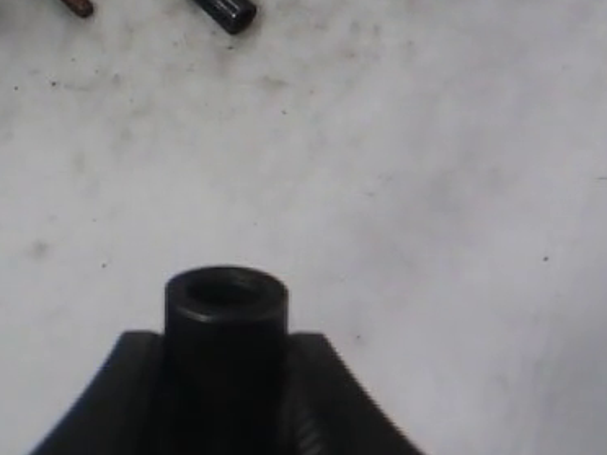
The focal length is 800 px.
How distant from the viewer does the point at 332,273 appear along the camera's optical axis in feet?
1.154

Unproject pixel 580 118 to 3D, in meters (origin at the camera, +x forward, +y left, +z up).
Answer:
(0.341, -0.113, 0.045)

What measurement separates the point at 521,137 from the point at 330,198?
0.273ft

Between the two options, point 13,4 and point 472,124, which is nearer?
point 472,124

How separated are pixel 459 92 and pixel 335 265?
9.2 cm

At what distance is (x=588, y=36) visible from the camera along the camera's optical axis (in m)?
0.344

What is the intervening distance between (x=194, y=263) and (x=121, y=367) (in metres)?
0.263

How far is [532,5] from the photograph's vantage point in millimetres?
349

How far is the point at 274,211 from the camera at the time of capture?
35.9cm

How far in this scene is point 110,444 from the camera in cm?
8.4

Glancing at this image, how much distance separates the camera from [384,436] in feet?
0.298

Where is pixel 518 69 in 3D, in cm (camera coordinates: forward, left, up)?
(34.7, -9.1, 6.7)

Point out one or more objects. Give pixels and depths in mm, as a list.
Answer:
- black sleeve (224, 418): 108 mm

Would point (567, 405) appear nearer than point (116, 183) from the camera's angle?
Yes

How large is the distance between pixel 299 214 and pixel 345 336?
56mm

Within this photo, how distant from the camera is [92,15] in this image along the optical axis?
0.385m

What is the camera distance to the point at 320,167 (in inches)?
14.08
